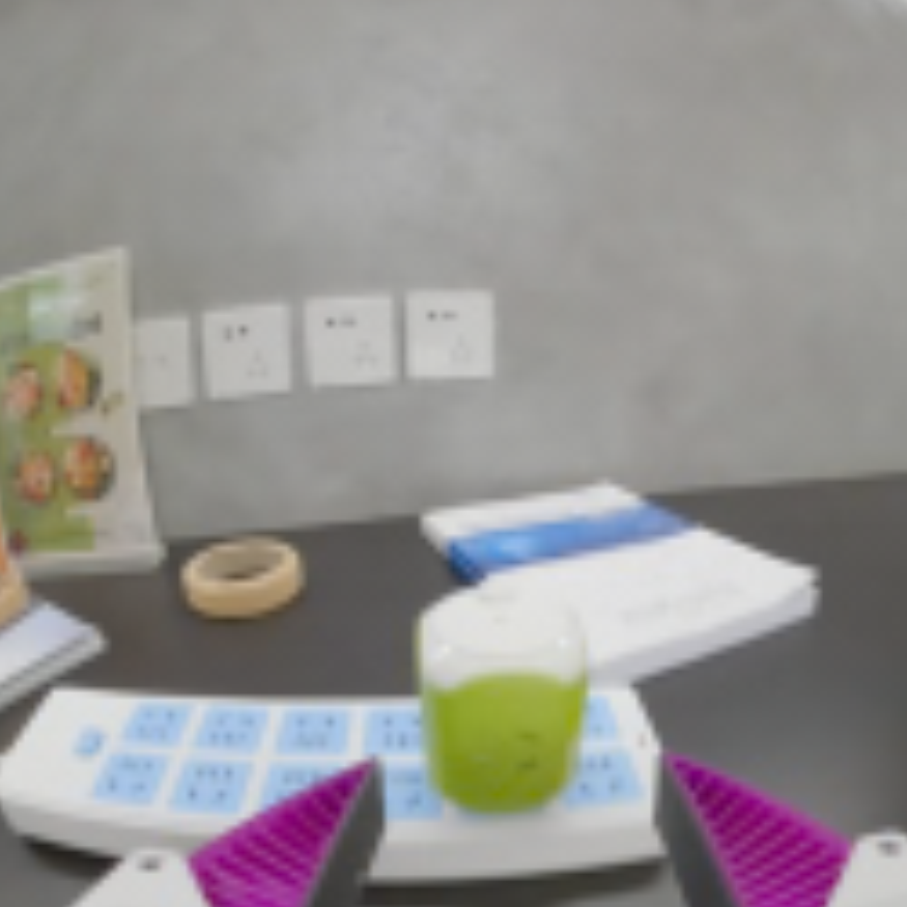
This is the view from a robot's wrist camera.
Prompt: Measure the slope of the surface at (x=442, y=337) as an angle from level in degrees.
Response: Around 89 degrees

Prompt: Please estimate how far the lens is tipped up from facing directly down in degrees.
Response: Around 76 degrees

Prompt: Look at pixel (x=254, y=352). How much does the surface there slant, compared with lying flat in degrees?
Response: Around 88 degrees

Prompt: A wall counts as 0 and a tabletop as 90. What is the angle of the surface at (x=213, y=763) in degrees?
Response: Around 86 degrees

